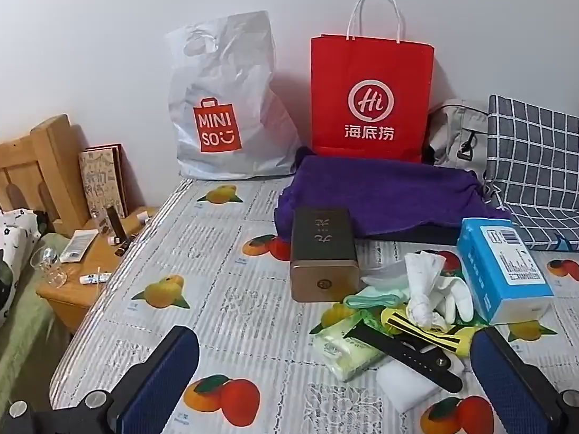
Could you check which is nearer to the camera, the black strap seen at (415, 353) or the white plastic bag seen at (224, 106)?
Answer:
The black strap.
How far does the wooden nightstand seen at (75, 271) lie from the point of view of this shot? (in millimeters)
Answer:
That's 625 mm.
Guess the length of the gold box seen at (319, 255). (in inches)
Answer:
5.0 in or so.
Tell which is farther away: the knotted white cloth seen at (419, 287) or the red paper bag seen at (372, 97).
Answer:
The red paper bag, I'd say.
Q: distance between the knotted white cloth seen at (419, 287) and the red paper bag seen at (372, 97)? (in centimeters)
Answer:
I get 39.6 cm.
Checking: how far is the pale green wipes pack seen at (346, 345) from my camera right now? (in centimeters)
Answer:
The depth is 33.1 cm.
